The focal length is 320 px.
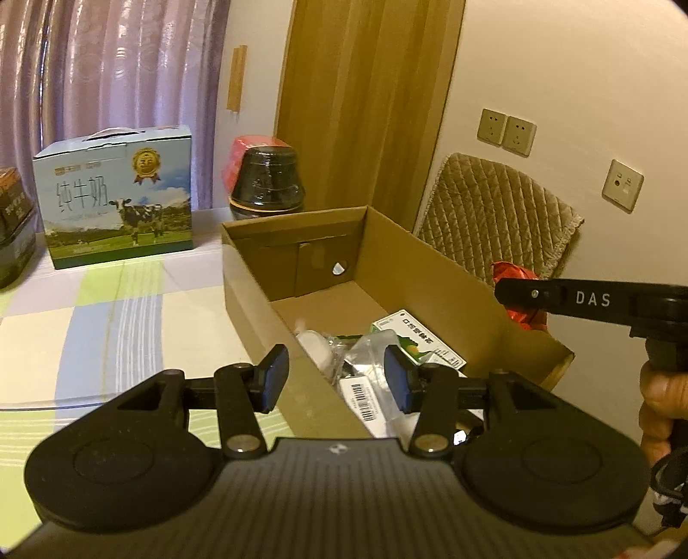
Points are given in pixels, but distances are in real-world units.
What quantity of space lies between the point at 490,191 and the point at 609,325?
43.8cm

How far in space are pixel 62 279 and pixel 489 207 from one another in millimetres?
902

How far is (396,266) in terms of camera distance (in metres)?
0.425

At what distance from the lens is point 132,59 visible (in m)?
0.880

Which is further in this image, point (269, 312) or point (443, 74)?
point (443, 74)

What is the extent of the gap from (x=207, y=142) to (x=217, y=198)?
0.270 metres

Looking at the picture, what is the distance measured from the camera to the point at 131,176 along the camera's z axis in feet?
1.298

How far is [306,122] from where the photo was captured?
26.07 inches

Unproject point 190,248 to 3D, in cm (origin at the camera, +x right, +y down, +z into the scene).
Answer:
(-25.6, -4.4, 51.5)

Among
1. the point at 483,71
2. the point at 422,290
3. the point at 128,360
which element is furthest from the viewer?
the point at 483,71

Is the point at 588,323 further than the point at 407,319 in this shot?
Yes

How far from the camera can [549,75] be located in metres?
0.526

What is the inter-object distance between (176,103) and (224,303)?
44.52 inches

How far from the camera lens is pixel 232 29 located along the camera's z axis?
90.8cm

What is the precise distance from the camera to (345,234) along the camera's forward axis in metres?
0.447

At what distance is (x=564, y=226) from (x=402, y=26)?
61.1 centimetres

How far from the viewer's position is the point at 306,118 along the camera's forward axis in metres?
0.656

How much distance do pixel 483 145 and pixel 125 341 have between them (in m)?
0.886

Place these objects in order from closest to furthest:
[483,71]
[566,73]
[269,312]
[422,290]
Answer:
[269,312] → [422,290] → [566,73] → [483,71]

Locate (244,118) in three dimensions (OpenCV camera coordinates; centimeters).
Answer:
(-27.3, -45.4, 82.9)

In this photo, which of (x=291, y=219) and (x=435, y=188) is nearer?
(x=291, y=219)

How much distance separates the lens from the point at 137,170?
396mm

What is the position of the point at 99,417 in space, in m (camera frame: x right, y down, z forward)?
(-0.058, 0.035, 0.056)
